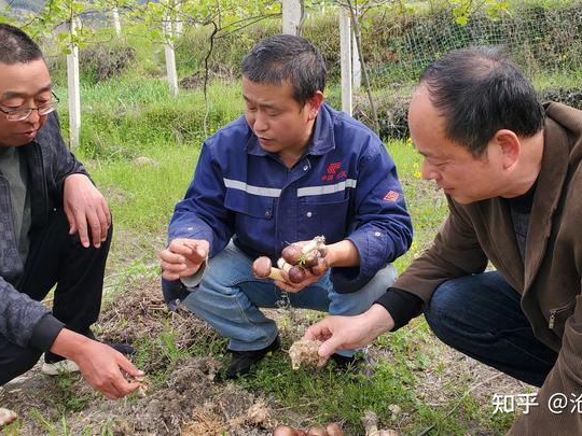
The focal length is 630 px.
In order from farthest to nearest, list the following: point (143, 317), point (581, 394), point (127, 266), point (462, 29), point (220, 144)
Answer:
point (462, 29) → point (127, 266) → point (143, 317) → point (220, 144) → point (581, 394)

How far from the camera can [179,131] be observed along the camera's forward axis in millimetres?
10250

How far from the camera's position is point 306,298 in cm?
292

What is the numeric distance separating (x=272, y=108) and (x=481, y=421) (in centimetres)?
152

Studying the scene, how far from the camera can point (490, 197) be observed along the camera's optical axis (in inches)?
79.0

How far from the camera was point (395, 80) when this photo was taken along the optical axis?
11.3 metres

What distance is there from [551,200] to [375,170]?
95cm

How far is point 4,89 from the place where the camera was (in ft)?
7.91

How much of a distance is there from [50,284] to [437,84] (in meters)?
2.08

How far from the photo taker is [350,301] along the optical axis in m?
2.68

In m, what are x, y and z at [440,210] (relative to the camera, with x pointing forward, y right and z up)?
(5.30, 1.26, 0.06)

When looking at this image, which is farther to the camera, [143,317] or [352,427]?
[143,317]

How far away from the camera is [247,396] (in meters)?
2.64

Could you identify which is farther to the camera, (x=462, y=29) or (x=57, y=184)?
(x=462, y=29)

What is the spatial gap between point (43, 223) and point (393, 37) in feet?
37.6

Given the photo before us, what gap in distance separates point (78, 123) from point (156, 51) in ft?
27.7

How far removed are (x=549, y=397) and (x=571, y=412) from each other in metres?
0.07

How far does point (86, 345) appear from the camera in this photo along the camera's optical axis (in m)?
2.15

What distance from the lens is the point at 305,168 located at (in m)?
2.69

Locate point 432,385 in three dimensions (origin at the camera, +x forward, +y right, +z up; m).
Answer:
(2.80, 0.63, -0.75)

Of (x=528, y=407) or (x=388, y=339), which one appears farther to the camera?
(x=388, y=339)

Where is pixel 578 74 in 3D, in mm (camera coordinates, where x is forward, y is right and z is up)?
(10164, 4639, 2315)

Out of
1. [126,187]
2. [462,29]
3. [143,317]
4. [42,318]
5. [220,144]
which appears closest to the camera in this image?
[42,318]
